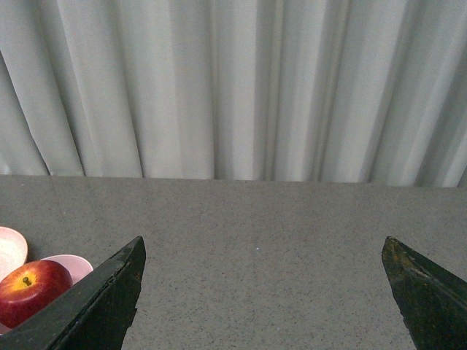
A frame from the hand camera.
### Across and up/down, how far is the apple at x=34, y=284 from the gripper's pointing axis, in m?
Move the gripper 0.234 m to the left and 0.198 m down.

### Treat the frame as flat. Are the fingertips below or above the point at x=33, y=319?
The fingertips appear above the point at x=33, y=319 in the frame.

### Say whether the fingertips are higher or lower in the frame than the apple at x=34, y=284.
The fingertips are higher in the frame.

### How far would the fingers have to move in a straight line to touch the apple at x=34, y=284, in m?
It's 0.340 m.

